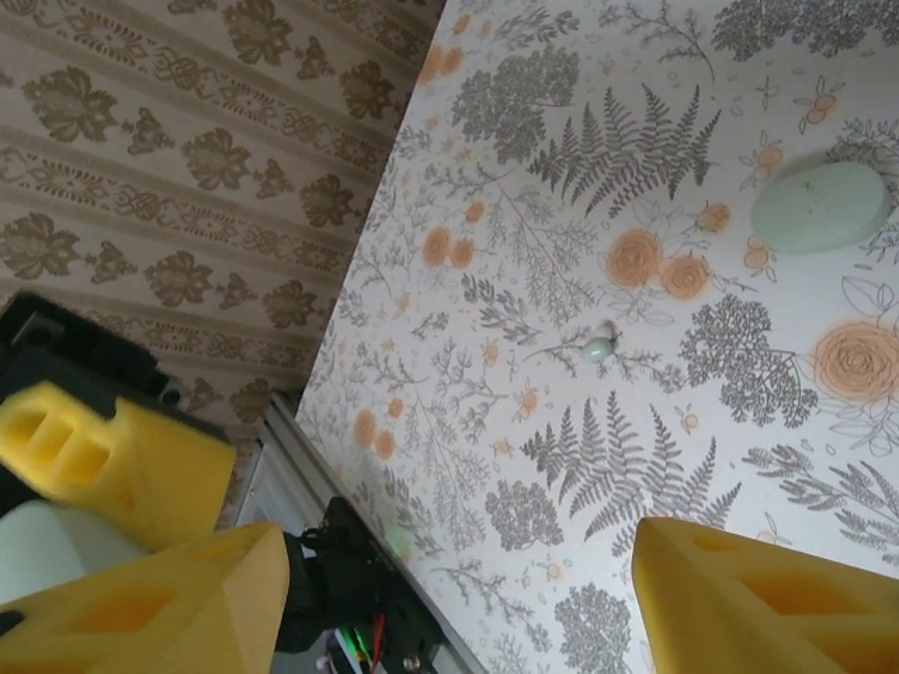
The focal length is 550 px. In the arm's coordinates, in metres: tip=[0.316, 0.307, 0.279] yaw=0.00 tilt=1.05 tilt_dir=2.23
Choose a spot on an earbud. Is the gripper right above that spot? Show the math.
Earbud: at (603, 347)
Going straight down, the gripper lands at: (849, 518)
Error right in the image ~ -0.117 m
Error up in the image ~ 0.112 m
Image right, in the arm's axes = (cos(yaw), sin(yaw)) = (cos(0.00), sin(0.00)) = (1.000, 0.000)
Image up, in the arm's axes = (-sin(yaw), cos(yaw)) = (0.000, 1.000)
Move = error right * image right + error up * image up = -0.117 * (1.000, 0.000) + 0.112 * (0.000, 1.000) = (-0.117, 0.112) m
Goal = tip + move = (0.316, 0.307) + (-0.117, 0.112) = (0.199, 0.419) m
Length of the move = sqrt((-0.117)**2 + 0.112**2) = 0.162 m
Lined up (within 0.02 m)? 0.162 >= 0.02, so no
